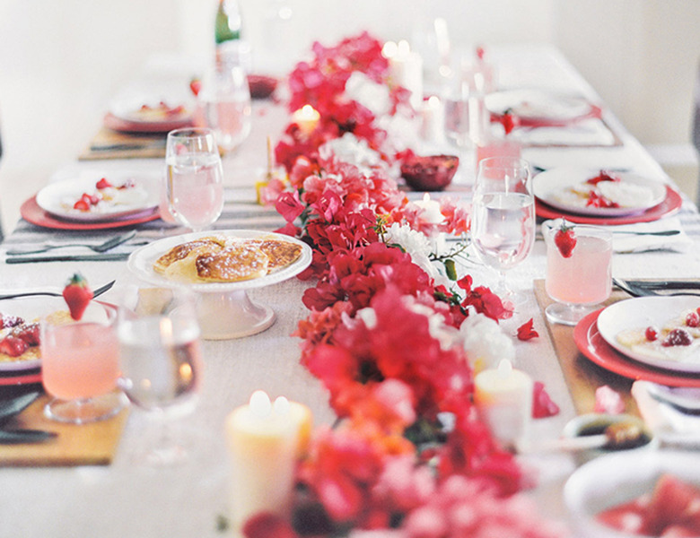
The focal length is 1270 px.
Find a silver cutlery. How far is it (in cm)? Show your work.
Pixel: (91, 247)
Opposite edges: (7, 254), (135, 234)
Apparent span = √((135 - 7)² + (254 - 234)²) = 130 px
Real span ≈ 21.8 cm
Depth = focal length · real span / apparent span = 1270 · 21.8 / 130 = 213.0 cm
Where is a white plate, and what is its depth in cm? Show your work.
Pixel: (165, 244)
Opposite edges: (127, 262), (310, 260)
Apparent span = √((310 - 127)² + (262 - 260)²) = 183 px
Real span ≈ 24.8 cm
Depth = focal length · real span / apparent span = 1270 · 24.8 / 183 = 172.1 cm
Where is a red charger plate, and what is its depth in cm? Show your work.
Pixel: (632, 219)
Opposite edges: (538, 215), (678, 208)
Apparent span = √((678 - 538)² + (215 - 208)²) = 140 px
Real span ≈ 24.3 cm
Depth = focal length · real span / apparent span = 1270 · 24.3 / 140 = 220.4 cm
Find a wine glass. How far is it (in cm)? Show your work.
Pixel: (160, 360)
Opposite edges: (154, 287), (169, 464)
Apparent span = √((169 - 154)² + (464 - 287)²) = 178 px
Real span ≈ 19.6 cm
Depth = focal length · real span / apparent span = 1270 · 19.6 / 178 = 139.8 cm
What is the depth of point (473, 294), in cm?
170.0
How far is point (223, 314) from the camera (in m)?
1.762
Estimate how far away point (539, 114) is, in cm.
290.4
